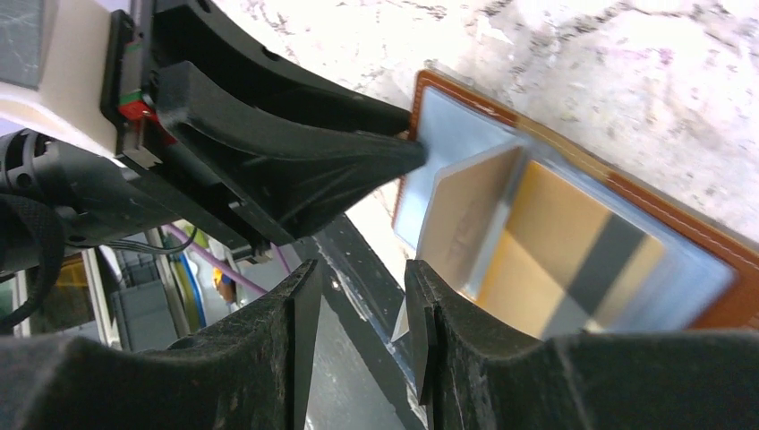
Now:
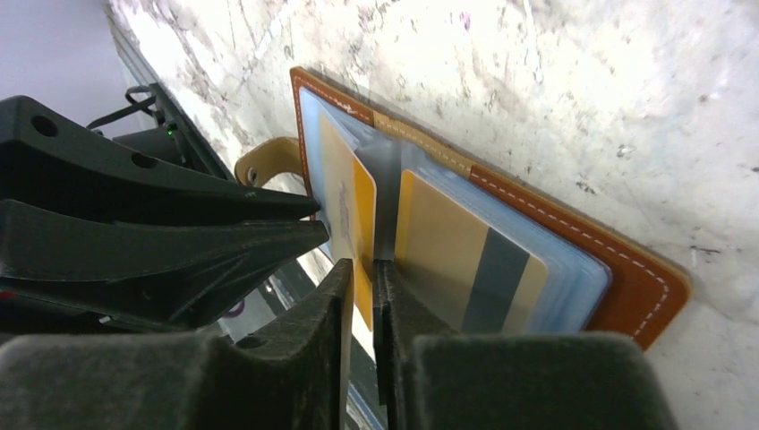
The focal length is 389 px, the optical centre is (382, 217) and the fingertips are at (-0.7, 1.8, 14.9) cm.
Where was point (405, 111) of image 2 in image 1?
[567, 130]
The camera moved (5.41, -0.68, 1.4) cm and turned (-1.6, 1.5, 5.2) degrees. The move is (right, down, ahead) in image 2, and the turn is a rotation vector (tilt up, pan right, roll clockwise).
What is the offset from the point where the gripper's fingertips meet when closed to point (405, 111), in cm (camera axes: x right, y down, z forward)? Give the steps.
Same point in image 1: (567, 130)
Lens distortion: small
Corrected for the turn = (567, 130) rotated by (1.6, -1.5, -5.2) degrees = (547, 104)
Disparity in x = 547 − 405 = 142 px
Pixels from centre = 547 − 382 = 165 px
Depth = (focal length × move right − pixels from centre × move ahead) ÷ disparity = (389 × 5.41 − 165 × 1.4) ÷ 142 = (2104.49 − 231) ÷ 142 = 1873.49 ÷ 142 = 13.2 cm
Right of the camera = (x − centre x) × depth ÷ focal length = (405 − 382) × 13.2 ÷ 389 = 0.8 cm
Down from the camera = (y − centre y) × depth ÷ focal length = (111 − 217) × 13.2 ÷ 389 = -3.6 cm
From the fingertips = (right, down, depth) − fingertips = (0.8, -3.6, 13.2) − (-0.7, 1.8, 14.9) = (1.5, -5.4, -1.7) cm
If I closed now, would that point be between the fingertips? no
